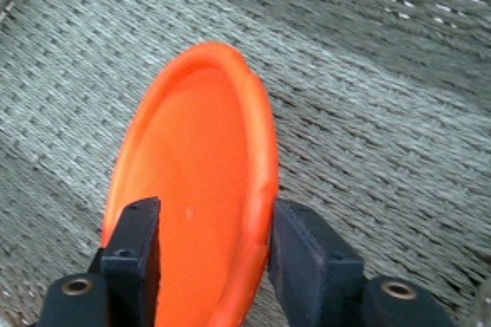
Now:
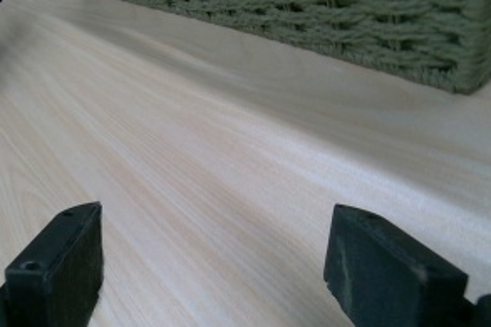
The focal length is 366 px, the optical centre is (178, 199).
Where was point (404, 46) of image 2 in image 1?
out of view
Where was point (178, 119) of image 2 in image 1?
out of view
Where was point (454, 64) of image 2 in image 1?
out of view
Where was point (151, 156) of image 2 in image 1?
out of view
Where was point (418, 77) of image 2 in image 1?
out of view
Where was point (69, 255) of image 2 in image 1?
on the gripper
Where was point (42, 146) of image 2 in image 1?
out of view
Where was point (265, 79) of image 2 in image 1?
out of view
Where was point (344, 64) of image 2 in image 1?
out of view
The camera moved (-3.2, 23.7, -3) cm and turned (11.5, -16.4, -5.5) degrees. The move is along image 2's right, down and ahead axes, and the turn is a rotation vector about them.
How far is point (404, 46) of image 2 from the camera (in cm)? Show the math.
Same point in image 1: out of view, so can't triangulate
Depth by eye ≈ 14.7 cm
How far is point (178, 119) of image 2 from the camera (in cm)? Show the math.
Same point in image 1: out of view, so can't triangulate
Depth by eye ≈ 22.7 cm
